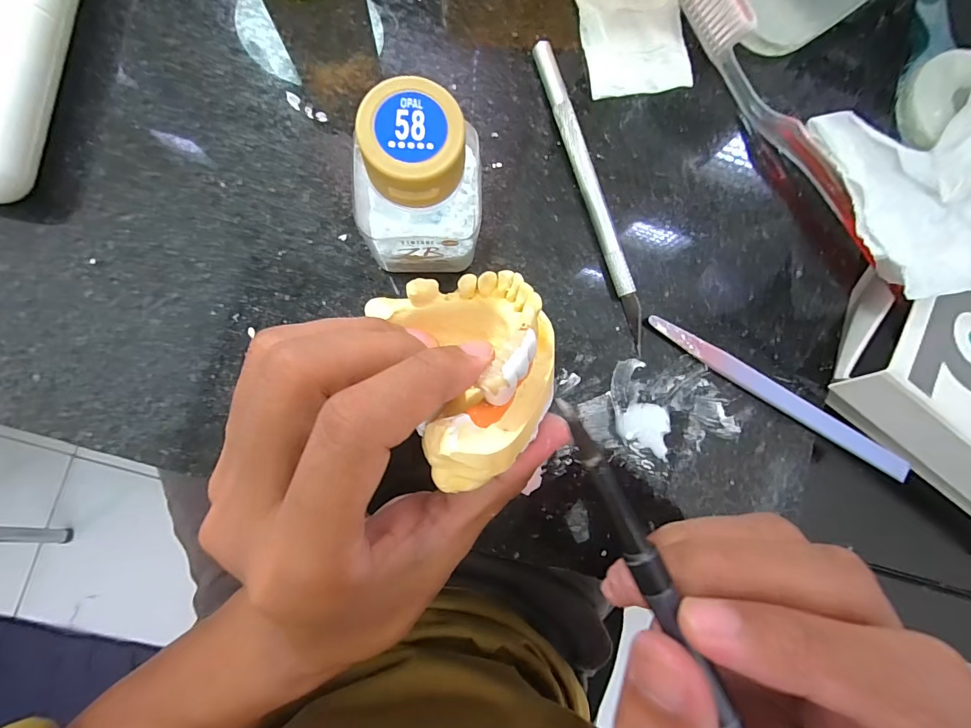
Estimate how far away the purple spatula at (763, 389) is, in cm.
19.1
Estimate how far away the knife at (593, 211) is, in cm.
18.6
